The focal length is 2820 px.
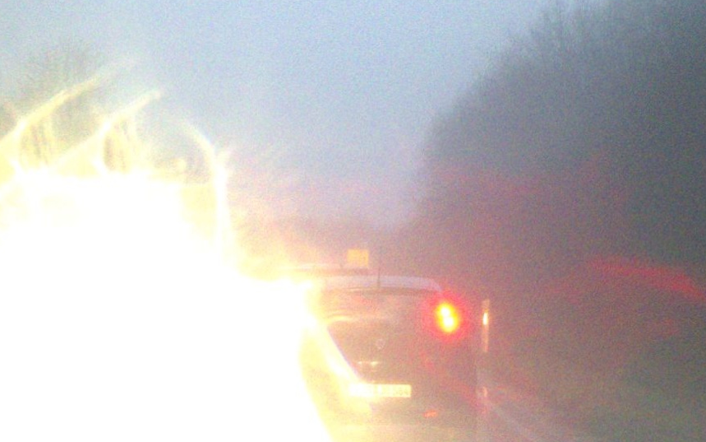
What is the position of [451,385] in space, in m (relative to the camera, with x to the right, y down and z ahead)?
(0.80, 1.32, 22.75)

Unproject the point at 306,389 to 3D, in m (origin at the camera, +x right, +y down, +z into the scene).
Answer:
(-0.37, 1.34, 22.49)

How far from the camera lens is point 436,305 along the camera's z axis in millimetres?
22933

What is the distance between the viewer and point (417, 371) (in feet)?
74.5

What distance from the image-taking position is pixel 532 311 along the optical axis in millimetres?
47690

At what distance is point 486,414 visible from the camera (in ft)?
74.3

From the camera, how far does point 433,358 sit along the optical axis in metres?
22.8

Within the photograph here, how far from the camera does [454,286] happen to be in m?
23.1

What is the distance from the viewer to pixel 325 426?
2280 cm

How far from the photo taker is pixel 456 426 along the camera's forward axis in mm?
22757

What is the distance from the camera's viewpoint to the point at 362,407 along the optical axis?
74.6 ft

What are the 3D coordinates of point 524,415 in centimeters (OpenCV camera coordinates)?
(137, 154, 2256)
